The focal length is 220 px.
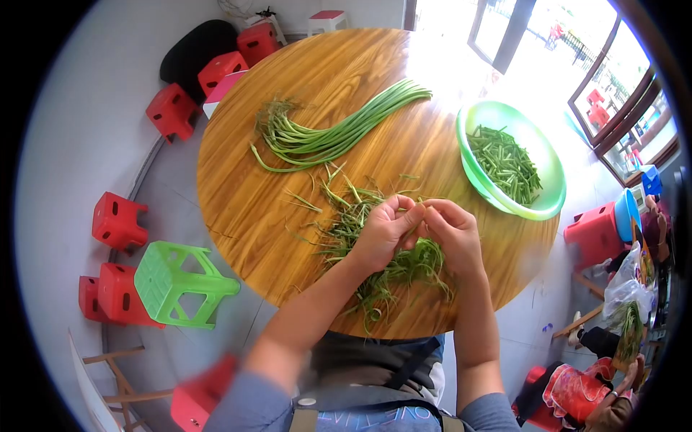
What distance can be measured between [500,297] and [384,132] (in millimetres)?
422

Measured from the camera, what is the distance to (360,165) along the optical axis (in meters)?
0.433

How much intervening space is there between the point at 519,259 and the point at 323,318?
0.402m

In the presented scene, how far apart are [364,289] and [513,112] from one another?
0.535m

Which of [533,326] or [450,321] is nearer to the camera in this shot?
[450,321]

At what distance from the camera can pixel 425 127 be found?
1.505 feet

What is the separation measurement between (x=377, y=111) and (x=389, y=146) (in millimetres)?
92

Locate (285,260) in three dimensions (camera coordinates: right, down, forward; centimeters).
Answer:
(-12.2, 6.9, 39.0)

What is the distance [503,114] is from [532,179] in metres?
0.177

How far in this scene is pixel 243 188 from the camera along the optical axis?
43.8cm

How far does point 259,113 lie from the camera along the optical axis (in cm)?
49.3

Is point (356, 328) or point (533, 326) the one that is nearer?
point (356, 328)

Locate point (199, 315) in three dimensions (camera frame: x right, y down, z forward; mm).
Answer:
(-754, 461, 833)

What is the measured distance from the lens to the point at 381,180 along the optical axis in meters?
0.419

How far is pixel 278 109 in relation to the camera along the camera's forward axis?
46.8 cm

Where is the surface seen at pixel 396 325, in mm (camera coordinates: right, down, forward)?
(74, 172, 339)

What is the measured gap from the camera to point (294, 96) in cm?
51.1

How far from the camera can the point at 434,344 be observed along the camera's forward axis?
47.3 cm

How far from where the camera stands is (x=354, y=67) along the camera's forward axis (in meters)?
0.542

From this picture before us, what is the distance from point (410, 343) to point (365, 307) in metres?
0.237
